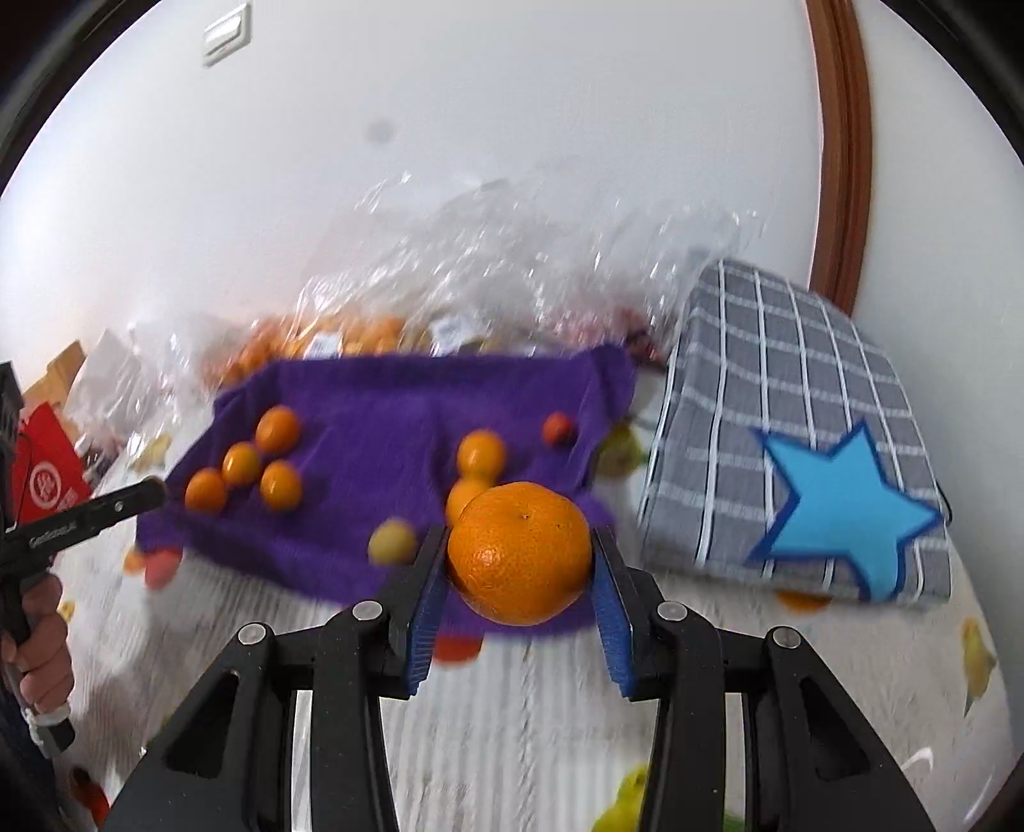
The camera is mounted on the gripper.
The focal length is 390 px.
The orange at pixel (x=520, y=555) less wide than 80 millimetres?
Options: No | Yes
Yes
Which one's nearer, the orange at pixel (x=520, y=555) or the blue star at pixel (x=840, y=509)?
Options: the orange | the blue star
the orange
